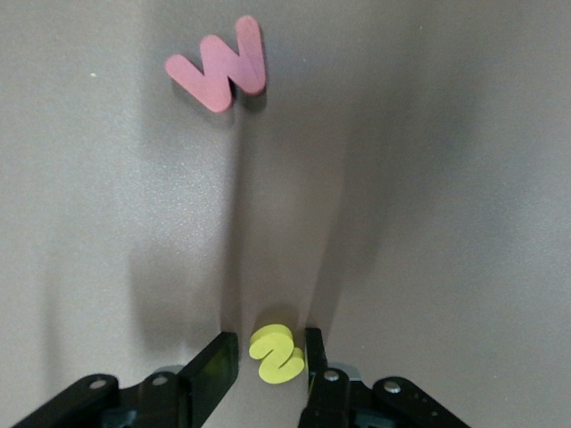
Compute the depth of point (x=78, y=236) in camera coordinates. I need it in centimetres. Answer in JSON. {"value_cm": 13.5}
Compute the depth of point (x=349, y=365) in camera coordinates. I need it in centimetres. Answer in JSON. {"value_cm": 16.0}
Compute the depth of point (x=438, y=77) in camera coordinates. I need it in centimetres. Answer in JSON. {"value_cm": 13.6}
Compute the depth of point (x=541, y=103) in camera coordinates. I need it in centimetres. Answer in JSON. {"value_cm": 14.2}
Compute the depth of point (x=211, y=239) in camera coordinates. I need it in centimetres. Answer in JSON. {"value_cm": 14.1}
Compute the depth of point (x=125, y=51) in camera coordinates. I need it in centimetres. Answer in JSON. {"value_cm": 12.4}
